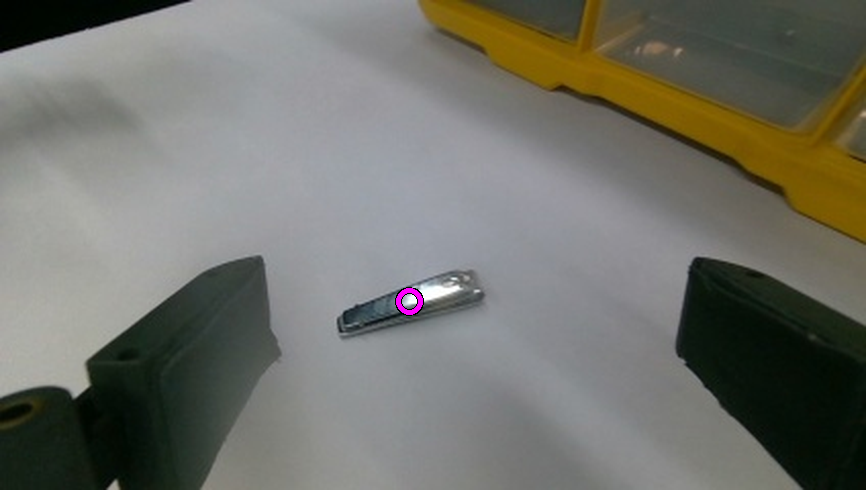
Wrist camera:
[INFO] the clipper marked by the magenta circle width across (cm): 1.3
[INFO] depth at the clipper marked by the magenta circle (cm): 17.2
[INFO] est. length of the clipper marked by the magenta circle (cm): 5.7
